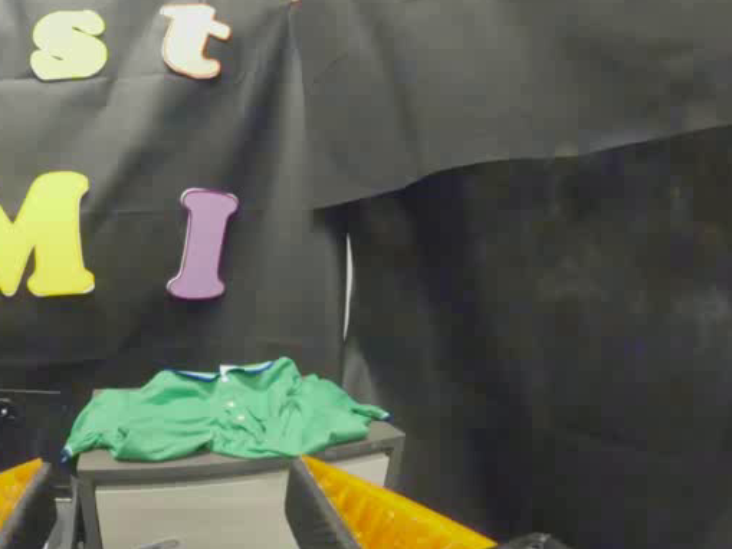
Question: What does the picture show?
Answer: A green collared shirt lies on top of a grey and white cabinet in front of black sheeting with colorful letters, with orange gripper fingers at the bottom edge.

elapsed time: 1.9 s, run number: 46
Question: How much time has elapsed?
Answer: The elapsed time is 1.9 s.

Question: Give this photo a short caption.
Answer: Green shirt beneath colorful letters

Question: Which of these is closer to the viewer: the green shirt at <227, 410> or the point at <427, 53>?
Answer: The green shirt at <227, 410>

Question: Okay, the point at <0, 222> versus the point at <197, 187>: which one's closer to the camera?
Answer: The point at <0, 222>

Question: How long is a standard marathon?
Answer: A standard marathon is about 42.2 kilometres long.

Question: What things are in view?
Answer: Green shirt, cabinet, colorful letters, black sheeting, orange gripper fingers

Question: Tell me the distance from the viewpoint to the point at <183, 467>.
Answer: Around 43.4 cm

